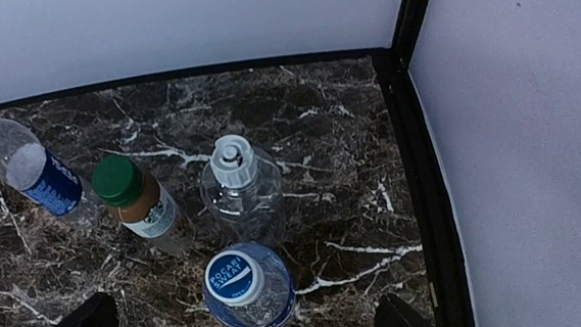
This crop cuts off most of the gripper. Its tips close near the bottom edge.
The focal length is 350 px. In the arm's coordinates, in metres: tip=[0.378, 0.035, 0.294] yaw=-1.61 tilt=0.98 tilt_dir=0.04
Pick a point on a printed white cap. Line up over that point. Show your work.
Printed white cap: at (232, 278)
Spot straight below the gripper: (270, 320)
Offset right in the image: about -0.018 m
Offset up in the image: about 0.023 m
Image right, in the arm's axes = (cos(yaw), sin(yaw)) = (cos(-1.61), sin(-1.61)) = (-0.039, -0.999)
Image up, in the arm's axes = (-sin(yaw), cos(yaw)) = (0.999, -0.039)
Move = offset right * image right + offset up * image up = -0.018 * (-0.039, -0.999) + 0.023 * (0.999, -0.039) = (0.024, 0.017) m
Target = tip + move = (0.378, 0.035) + (0.024, 0.017) = (0.402, 0.052) m
Length of the move = sqrt(0.024^2 + 0.017^2) = 0.029 m
Lined up already (within 0.02 m)? 0.029 >= 0.02, so no
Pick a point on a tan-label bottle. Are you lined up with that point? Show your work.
Tan-label bottle: at (154, 218)
Spot straight below the gripper: (270, 320)
Offset right in the image: about -0.105 m
Offset up in the image: about 0.089 m
Image right, in the arm's axes = (cos(yaw), sin(yaw)) = (cos(-1.61), sin(-1.61)) = (-0.039, -0.999)
Image up, in the arm's axes = (-sin(yaw), cos(yaw)) = (0.999, -0.039)
Move = offset right * image right + offset up * image up = -0.105 * (-0.039, -0.999) + 0.089 * (0.999, -0.039) = (0.093, 0.101) m
Target = tip + move = (0.378, 0.035) + (0.093, 0.101) = (0.471, 0.136) m
Length of the move = sqrt(0.093^2 + 0.101^2) = 0.137 m
Lined up (within 0.02 m)? 0.137 >= 0.02, so no
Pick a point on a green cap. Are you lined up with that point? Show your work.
Green cap: at (117, 180)
Spot straight below the gripper: (270, 320)
Offset right in the image: about -0.117 m
Offset up in the image: about 0.102 m
Image right, in the arm's axes = (cos(yaw), sin(yaw)) = (cos(-1.61), sin(-1.61)) = (-0.039, -0.999)
Image up, in the arm's axes = (-sin(yaw), cos(yaw)) = (0.999, -0.039)
Move = offset right * image right + offset up * image up = -0.117 * (-0.039, -0.999) + 0.102 * (0.999, -0.039) = (0.106, 0.113) m
Target = tip + move = (0.378, 0.035) + (0.106, 0.113) = (0.484, 0.148) m
Length of the move = sqrt(0.106^2 + 0.113^2) = 0.155 m
Lined up (within 0.02 m)? 0.155 >= 0.02, so no
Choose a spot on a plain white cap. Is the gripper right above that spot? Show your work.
Plain white cap: at (232, 162)
Spot straight below the gripper: (270, 320)
Offset right in the image: about -0.023 m
Offset up in the image: about 0.106 m
Image right, in the arm's axes = (cos(yaw), sin(yaw)) = (cos(-1.61), sin(-1.61)) = (-0.039, -0.999)
Image up, in the arm's axes = (-sin(yaw), cos(yaw)) = (0.999, -0.039)
Move = offset right * image right + offset up * image up = -0.023 * (-0.039, -0.999) + 0.106 * (0.999, -0.039) = (0.107, 0.019) m
Target = tip + move = (0.378, 0.035) + (0.107, 0.019) = (0.485, 0.054) m
Length of the move = sqrt(0.107^2 + 0.019^2) = 0.109 m
Lined up (within 0.02 m)? 0.109 >= 0.02, so no
